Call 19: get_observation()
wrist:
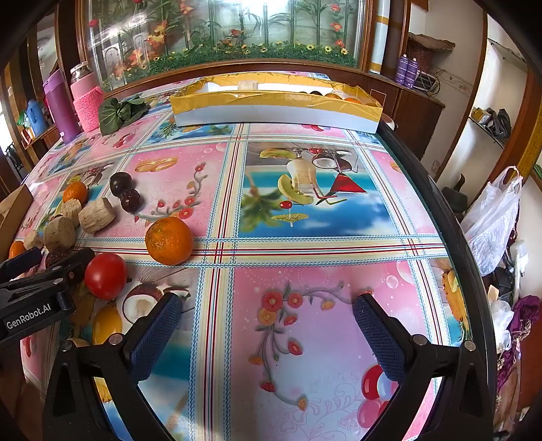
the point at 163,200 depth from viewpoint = 0.16m
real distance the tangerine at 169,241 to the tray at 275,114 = 0.21m
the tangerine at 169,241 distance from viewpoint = 0.11m
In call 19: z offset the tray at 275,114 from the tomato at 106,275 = 0.14m
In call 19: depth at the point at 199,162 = 0.19m
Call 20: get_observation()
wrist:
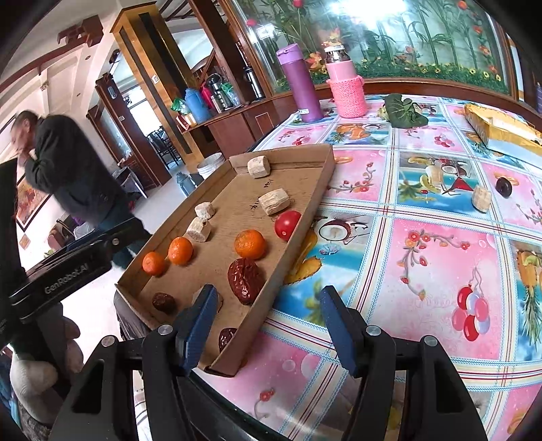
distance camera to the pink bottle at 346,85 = 0.36m
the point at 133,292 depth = 0.24m
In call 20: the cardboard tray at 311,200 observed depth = 0.21m
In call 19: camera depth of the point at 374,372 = 0.09m
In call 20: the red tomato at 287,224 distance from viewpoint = 0.20m
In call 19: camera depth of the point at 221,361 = 0.09m
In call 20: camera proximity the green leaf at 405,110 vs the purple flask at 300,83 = The green leaf
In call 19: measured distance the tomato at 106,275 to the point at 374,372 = 0.17m
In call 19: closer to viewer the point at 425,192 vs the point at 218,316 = The point at 218,316
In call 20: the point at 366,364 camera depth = 0.06m
